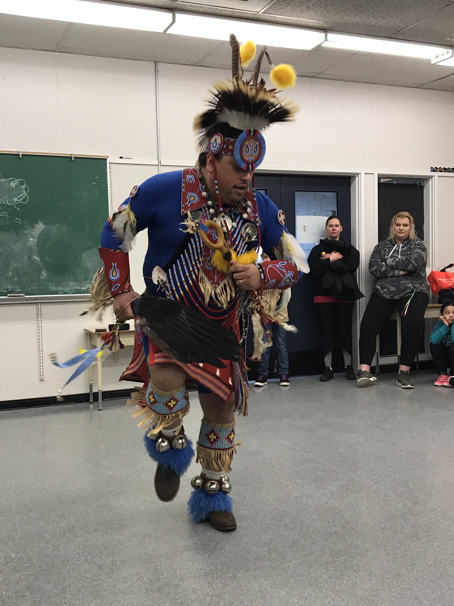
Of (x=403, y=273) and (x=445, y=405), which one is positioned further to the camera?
(x=403, y=273)

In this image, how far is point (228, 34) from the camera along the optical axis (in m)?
4.42

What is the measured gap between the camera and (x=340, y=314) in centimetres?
566

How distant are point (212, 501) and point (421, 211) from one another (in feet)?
16.4

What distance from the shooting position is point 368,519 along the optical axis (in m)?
2.30

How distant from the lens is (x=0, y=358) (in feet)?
15.1

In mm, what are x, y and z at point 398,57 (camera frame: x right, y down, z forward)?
(1588, -2270, 5136)

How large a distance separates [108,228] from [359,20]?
3410mm

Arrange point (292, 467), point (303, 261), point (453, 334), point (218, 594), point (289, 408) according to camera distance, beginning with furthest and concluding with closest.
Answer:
point (453, 334) > point (289, 408) > point (292, 467) > point (303, 261) > point (218, 594)

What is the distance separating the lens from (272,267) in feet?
7.01

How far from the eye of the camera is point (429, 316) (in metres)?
5.67

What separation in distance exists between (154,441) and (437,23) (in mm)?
4158

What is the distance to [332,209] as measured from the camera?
5.93 metres

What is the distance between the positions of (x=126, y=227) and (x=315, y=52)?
3.68 meters

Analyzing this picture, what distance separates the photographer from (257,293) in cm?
216

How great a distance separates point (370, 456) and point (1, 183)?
3489 mm

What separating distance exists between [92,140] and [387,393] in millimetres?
3413

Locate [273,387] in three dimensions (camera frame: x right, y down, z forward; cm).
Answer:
(44, 80, 529)

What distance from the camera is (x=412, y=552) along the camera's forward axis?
79.2 inches

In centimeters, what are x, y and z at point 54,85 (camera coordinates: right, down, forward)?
(-145, -183, 467)

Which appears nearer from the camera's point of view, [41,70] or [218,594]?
[218,594]

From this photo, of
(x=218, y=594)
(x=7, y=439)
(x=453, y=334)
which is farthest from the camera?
(x=453, y=334)

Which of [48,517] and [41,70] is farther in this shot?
[41,70]
